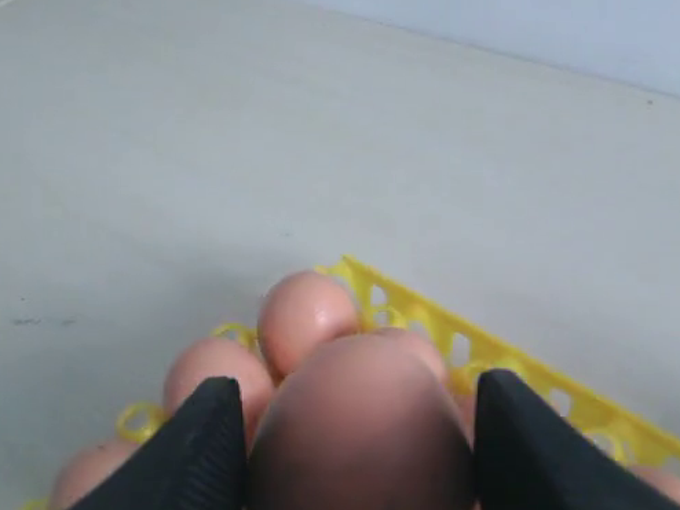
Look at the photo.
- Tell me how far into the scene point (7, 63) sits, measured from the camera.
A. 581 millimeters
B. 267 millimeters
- A. 581 millimeters
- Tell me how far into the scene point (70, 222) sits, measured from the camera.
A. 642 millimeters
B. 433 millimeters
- B. 433 millimeters
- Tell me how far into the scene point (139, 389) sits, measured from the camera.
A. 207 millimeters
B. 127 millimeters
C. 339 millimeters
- C. 339 millimeters
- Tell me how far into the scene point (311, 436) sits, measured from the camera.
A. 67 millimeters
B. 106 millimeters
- B. 106 millimeters
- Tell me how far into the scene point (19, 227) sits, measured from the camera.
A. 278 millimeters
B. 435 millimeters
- B. 435 millimeters
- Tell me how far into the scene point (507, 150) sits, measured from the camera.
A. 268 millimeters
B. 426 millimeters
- B. 426 millimeters
